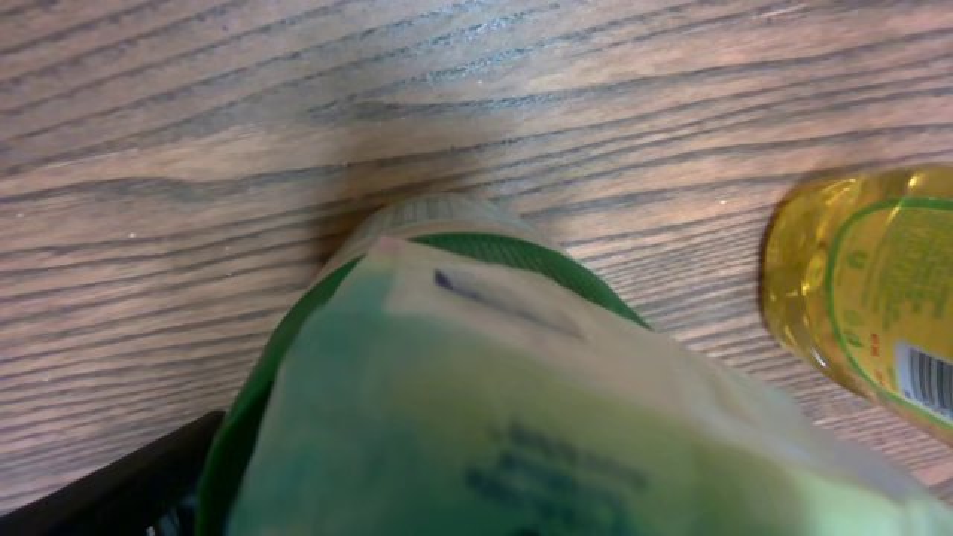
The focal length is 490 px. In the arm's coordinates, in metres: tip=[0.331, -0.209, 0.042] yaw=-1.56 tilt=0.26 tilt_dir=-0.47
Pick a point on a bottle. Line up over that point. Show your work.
Bottle: at (858, 252)
Where the gripper would land: (455, 345)
Error right in the picture ≈ 0.096 m
Error up in the picture ≈ 0.032 m
Picture right, in the arm's axes = (cos(yaw), sin(yaw)) = (cos(-1.56), sin(-1.56)) = (0.011, -1.000)
Picture up, in the arm's axes = (-sin(yaw), cos(yaw)) = (1.000, 0.011)
Move = error right * picture right + error up * picture up = 0.096 * (0.011, -1.000) + 0.032 * (1.000, 0.011) = (0.033, -0.096) m
New position = tip + move = (0.331, -0.209) + (0.033, -0.096) = (0.364, -0.305) m
Distance to move = sqrt(0.033^2 + (-0.096)^2) = 0.102 m
Lined up to begin with (within 0.02 m)? 0.102 >= 0.02, so no
